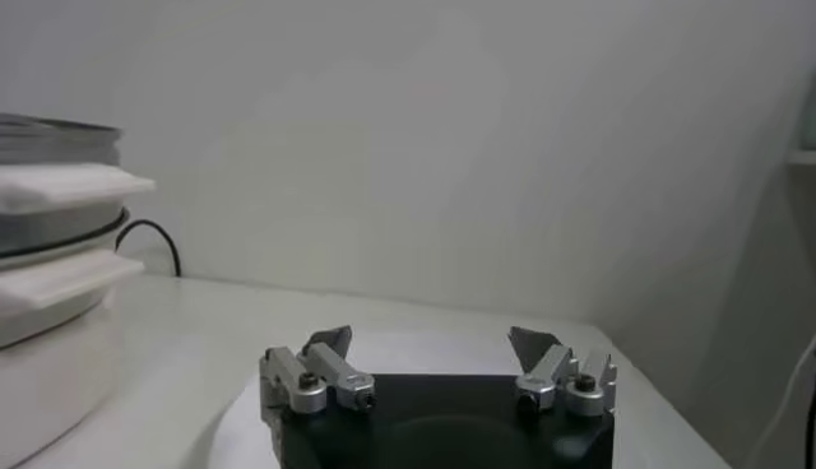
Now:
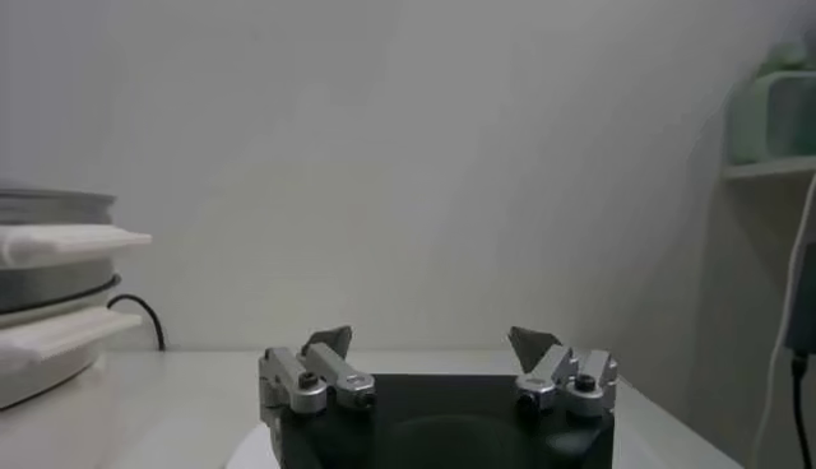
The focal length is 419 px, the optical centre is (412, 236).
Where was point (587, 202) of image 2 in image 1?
[626, 174]
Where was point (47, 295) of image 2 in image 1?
[47, 238]
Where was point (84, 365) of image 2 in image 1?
[91, 304]
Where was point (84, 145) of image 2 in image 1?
[101, 60]
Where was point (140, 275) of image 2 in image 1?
[155, 203]
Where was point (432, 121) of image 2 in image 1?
[470, 68]
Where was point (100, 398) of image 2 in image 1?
[108, 334]
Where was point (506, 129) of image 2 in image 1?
[551, 84]
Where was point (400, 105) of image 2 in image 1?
[437, 45]
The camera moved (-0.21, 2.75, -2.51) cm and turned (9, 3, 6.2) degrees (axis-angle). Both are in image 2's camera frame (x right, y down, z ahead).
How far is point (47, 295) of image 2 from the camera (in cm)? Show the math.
Same point in image 1: (47, 238)
Lens distortion: small
Without the rotation = (47, 238) rotated by (-9, -3, -6.2) degrees = (4, 350)
Shift in y = 350 − 295 = 55 px
Pixels from centre = 350 − 236 = 114 px
Depth = (focal length × move down − pixels from centre × move ahead) / shift = (419 × 2.75 − 114 × (-2.51)) / 55 = (1152.25 − (-286.14)) / 55 = 1438.39 / 55 = 26.2 cm
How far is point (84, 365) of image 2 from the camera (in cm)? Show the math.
Same point in image 1: (91, 304)
Lens distortion: small
Without the rotation = (91, 304) rotated by (-9, -3, -6.2) degrees = (52, 418)
Shift in y = 418 − 365 = 53 px
Pixels from centre = 418 − 236 = 182 px
Depth = (focal length × move down − pixels from centre × move ahead) / shift = (419 × 2.75 − 182 × (-2.51)) / 53 = (1152.25 − (-456.82)) / 53 = 1609.07 / 53 = 30.4 cm
